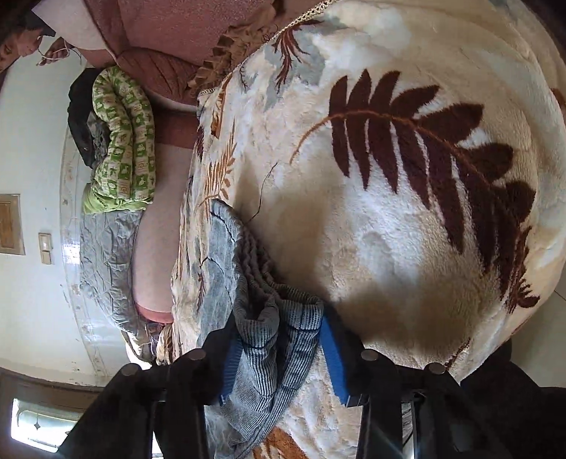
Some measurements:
Q1. What's the camera depth reading for pixel 97,169? (Unit: metres) Roughly is fine. Reply in plain English.
A1. About 0.55m from the camera.

Q2. Say the depth of pixel 114,242. (Unit: metres) Roughly is fine. Reply in plain English.
A2. It's 0.64m away.

Q3. Along the viewing direction, how far away is pixel 362,189? (Unit: metres) Roughly is fine. Reply in plain English.
A3. Roughly 0.10m from the viewpoint.

Q4. Pixel 381,292 — depth? (Unit: metres) Roughly is fine. Reply in plain English.
A4. The camera is 0.09m from pixel 381,292.

Q5. the camera and pixel 305,166 less than 0.08m apart? True or false?
A5. False.

Q6. How far is pixel 85,254 located from pixel 97,169? (Unit: metres) Roughly is fine. Reply in plain English.
A6. ~0.42m

Q7. What's the spatial distance between pixel 381,292 and pixel 362,189? (Unit: metres) Roughly is fine. Reply in plain English.
A7. The distance is about 0.05m.

